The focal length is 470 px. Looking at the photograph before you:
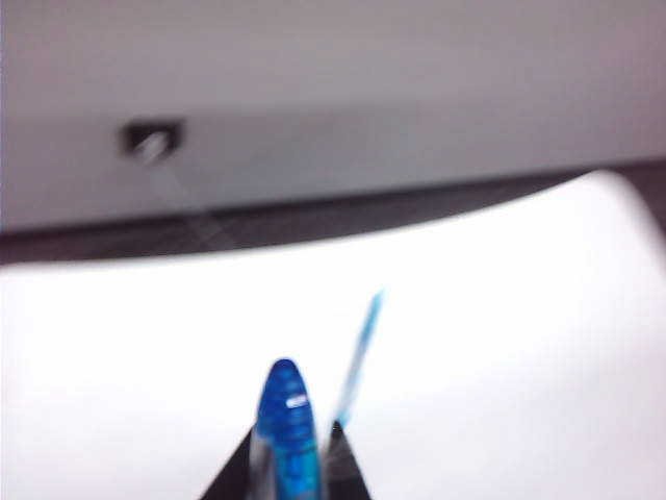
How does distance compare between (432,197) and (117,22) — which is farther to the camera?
(432,197)

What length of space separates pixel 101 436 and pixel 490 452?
1.005 ft

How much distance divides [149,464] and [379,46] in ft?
2.10

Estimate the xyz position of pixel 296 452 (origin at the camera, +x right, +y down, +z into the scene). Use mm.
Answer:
(-8, 36, 84)

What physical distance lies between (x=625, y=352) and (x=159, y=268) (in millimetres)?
470

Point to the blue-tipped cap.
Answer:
(286, 422)

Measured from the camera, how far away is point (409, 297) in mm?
443

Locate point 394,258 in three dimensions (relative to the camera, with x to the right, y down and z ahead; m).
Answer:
(0.051, 0.007, 0.454)

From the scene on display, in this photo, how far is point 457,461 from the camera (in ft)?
1.29

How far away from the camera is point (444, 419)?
0.41 meters

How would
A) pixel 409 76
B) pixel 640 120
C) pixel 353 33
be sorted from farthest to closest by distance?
1. pixel 640 120
2. pixel 409 76
3. pixel 353 33

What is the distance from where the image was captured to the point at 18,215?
890mm

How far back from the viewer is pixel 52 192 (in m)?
0.85

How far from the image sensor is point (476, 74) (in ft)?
2.86

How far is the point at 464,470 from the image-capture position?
394 mm

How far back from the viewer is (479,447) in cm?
40.6

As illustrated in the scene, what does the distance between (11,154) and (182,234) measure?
39.6 cm

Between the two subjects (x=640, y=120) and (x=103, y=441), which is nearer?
(x=103, y=441)
